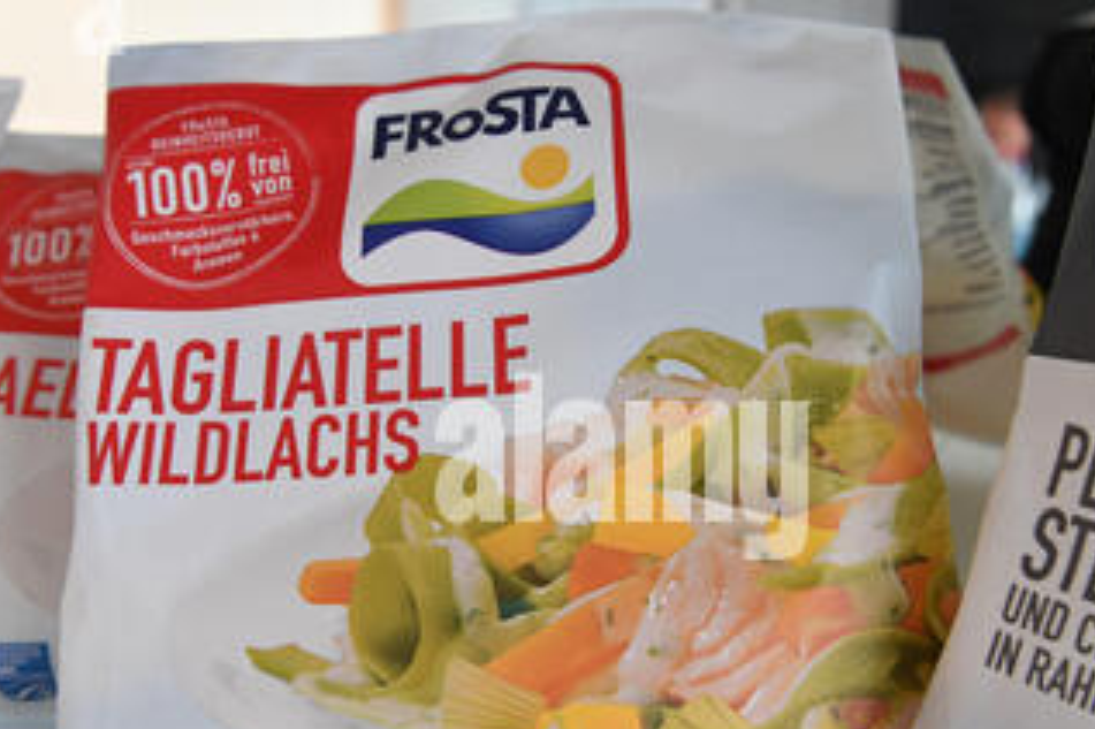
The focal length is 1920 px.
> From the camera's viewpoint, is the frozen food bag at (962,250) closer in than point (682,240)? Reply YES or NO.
NO.
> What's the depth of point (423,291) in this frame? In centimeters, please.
Depth: 41.5 centimeters.
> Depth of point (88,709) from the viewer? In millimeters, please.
About 408 millimeters.
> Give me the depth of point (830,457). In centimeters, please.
I'd say 40.7 centimeters.
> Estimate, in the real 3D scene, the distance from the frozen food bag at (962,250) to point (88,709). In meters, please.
About 0.289 meters.
